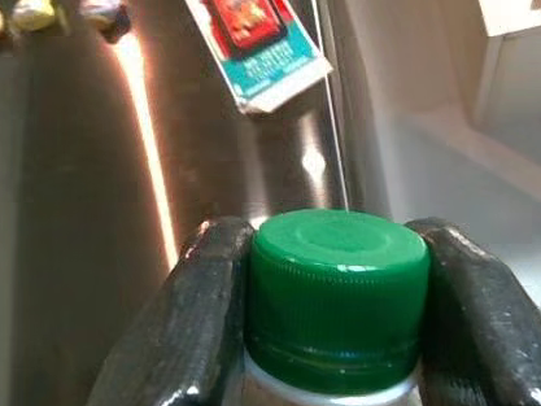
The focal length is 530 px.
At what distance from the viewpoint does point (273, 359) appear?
0.081 meters

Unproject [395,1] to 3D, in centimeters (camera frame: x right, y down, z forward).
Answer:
(20.1, -32.6, 83.9)

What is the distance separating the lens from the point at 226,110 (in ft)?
1.418

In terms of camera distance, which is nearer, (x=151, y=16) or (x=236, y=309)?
(x=236, y=309)

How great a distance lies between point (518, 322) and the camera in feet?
0.211

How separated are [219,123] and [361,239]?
358 mm

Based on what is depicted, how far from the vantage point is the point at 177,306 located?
70 millimetres

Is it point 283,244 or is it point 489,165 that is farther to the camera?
point 489,165

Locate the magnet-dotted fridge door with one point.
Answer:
(35, 169)

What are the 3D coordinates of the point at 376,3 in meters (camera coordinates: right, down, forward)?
(0.173, -0.325, 0.844)

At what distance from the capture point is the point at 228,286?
75mm

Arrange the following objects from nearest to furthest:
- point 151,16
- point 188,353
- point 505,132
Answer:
1. point 188,353
2. point 151,16
3. point 505,132

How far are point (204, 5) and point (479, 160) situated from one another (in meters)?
0.538

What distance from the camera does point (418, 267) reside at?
0.254 ft

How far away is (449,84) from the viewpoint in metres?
0.824

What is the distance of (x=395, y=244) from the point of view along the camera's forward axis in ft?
0.274

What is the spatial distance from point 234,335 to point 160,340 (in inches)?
0.45

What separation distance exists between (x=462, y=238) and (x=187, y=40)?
414 mm

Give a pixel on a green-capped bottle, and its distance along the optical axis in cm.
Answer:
[339, 292], 7.4 cm
